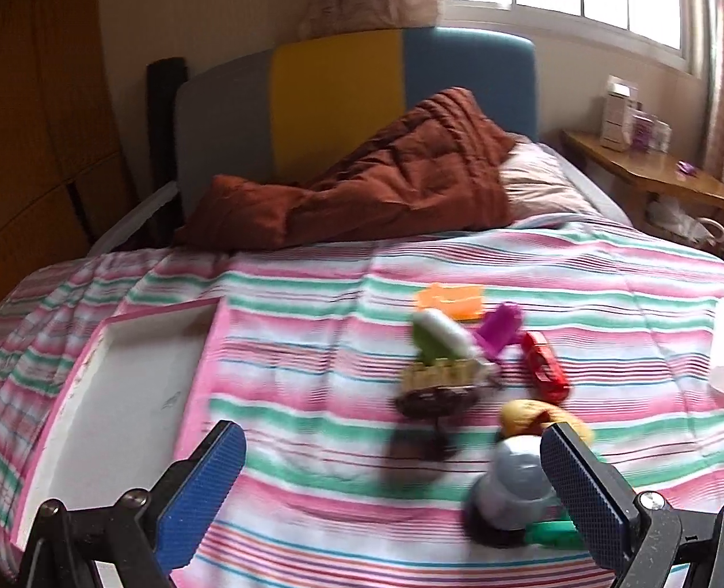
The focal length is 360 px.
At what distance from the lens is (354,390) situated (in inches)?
11.28

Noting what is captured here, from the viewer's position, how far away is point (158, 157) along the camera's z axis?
1088mm

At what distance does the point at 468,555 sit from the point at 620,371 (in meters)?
0.221

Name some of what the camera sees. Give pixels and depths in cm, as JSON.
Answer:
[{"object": "wooden side table", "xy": [654, 170], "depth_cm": 68.6}, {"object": "red toy car", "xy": [545, 366], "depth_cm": 25.8}]

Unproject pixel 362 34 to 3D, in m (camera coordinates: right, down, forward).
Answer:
(-0.018, -0.749, 0.818)

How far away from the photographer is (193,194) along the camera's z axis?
1065mm

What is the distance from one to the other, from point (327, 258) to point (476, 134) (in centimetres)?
33.7

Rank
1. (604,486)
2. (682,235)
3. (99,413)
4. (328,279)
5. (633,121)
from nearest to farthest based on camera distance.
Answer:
1. (604,486)
2. (99,413)
3. (328,279)
4. (682,235)
5. (633,121)

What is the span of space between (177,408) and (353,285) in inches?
9.04

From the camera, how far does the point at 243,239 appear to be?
477mm

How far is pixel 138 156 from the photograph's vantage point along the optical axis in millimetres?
1283

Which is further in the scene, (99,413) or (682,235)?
(682,235)

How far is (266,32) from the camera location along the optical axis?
3.214ft

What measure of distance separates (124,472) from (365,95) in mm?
958

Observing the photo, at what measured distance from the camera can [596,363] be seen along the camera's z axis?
273 mm

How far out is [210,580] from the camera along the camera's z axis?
156 mm

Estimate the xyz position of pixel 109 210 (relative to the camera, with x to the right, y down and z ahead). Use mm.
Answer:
(-1093, -377, 1210)

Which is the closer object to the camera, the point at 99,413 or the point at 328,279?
the point at 99,413
